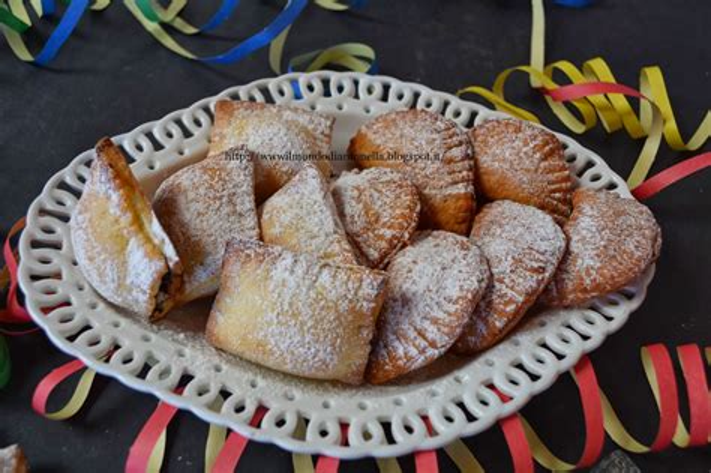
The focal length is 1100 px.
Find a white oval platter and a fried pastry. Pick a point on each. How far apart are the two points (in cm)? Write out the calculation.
White oval platter: pixel (267, 388), depth ≈ 55.9 cm
Fried pastry: pixel (123, 239), depth ≈ 57.9 cm
Difference across the image ≈ 10.8 cm
Depth difference = 57.9 − 55.9 = 2.0 cm
Distance = √(difference across the image² + depth difference²) = √(10.8² + 2.0²) = 11.0 cm
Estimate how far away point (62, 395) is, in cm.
61.2
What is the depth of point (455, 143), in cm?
66.1
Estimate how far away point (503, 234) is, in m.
0.62
